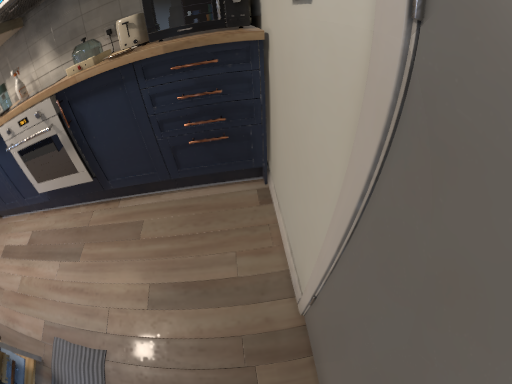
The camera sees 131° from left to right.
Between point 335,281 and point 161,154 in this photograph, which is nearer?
point 335,281

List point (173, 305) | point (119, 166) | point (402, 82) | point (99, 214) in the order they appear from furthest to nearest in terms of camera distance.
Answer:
point (99, 214) > point (119, 166) > point (173, 305) > point (402, 82)

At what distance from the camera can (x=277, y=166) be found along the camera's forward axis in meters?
1.076

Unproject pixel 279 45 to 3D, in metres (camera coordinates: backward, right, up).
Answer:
(-0.643, 0.079, 0.496)

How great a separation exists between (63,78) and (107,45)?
1.569ft

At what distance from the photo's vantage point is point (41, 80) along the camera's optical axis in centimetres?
104.2

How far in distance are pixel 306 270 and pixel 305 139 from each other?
0.446 meters

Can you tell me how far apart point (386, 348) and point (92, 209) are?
1.787m

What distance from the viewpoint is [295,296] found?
916mm

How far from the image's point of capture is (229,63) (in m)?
0.867

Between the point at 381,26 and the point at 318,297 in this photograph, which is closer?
the point at 381,26

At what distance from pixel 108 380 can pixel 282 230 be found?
1154 millimetres

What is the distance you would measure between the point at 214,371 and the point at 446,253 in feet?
3.033

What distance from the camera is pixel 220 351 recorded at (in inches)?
29.67

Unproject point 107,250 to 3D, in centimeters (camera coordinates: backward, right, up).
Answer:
(-110.5, -88.9, -35.0)

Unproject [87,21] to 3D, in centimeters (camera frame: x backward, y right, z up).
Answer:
(-88.9, -114.4, 115.8)

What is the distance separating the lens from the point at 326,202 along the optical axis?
482 millimetres

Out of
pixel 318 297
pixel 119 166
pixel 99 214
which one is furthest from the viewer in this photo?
pixel 99 214

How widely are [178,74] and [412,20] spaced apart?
3.103 ft

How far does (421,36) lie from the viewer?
0.133 meters

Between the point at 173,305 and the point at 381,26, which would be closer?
the point at 381,26

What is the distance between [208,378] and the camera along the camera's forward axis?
2.190 ft

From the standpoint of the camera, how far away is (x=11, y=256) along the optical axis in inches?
39.48
